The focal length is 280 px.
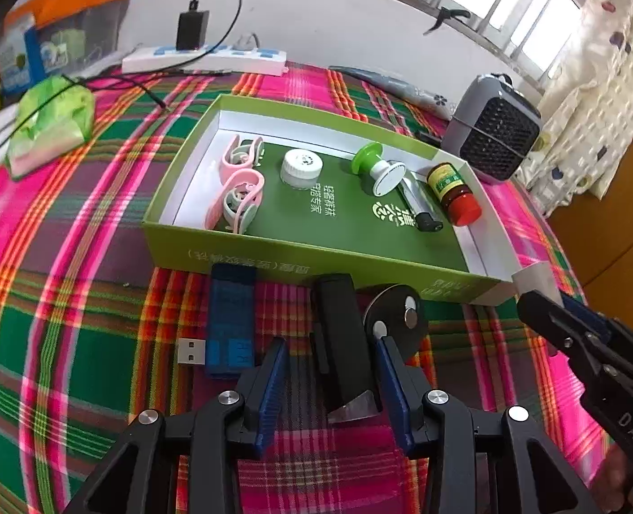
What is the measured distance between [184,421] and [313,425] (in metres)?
0.062

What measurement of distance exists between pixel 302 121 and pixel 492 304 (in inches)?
8.36

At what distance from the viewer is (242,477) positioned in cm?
8.6

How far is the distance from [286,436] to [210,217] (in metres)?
0.115

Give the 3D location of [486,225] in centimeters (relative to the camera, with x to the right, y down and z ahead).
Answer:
(14.7, -2.9, 20.7)

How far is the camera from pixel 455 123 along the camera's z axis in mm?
265

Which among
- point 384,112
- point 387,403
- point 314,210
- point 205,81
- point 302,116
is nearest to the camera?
point 387,403

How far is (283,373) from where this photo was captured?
0.101 metres

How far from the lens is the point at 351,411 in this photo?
9.8cm

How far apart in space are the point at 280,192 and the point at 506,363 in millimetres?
204

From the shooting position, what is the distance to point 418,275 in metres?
0.139

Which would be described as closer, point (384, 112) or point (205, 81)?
point (205, 81)

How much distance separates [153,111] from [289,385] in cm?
27.7

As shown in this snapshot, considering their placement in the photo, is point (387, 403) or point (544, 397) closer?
point (387, 403)

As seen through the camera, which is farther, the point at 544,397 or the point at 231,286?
the point at 544,397

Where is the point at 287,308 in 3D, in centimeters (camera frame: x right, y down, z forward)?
(-1.5, 2.6, 13.9)

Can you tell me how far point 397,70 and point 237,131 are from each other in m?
0.521

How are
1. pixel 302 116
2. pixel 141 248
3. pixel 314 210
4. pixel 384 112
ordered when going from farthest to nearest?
pixel 384 112
pixel 302 116
pixel 314 210
pixel 141 248

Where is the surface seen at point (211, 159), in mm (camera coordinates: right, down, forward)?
(-78, -74, 188)

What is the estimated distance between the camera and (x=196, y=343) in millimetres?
107

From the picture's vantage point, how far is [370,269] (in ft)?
0.441

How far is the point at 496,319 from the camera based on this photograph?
176mm

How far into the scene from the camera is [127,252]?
0.427 feet
